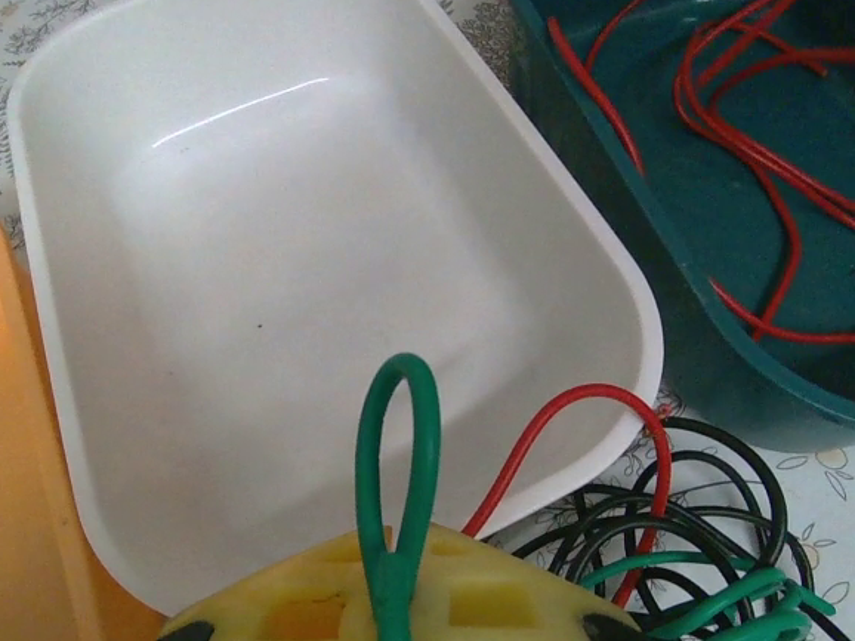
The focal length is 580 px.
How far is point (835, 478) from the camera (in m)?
0.193
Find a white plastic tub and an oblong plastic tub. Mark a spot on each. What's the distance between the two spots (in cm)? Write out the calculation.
White plastic tub: pixel (284, 187), depth ≈ 26.3 cm
Oblong plastic tub: pixel (698, 219), depth ≈ 23.8 cm
Offset across the image ≈ 17.7 cm
Depth offset = 26.3 - 23.8 = 2.5 cm
Distance = √(offset across the image² + depth offset²) = √(17.7² + 2.5²) = 17.9 cm
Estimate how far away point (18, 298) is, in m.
0.173
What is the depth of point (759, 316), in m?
0.219
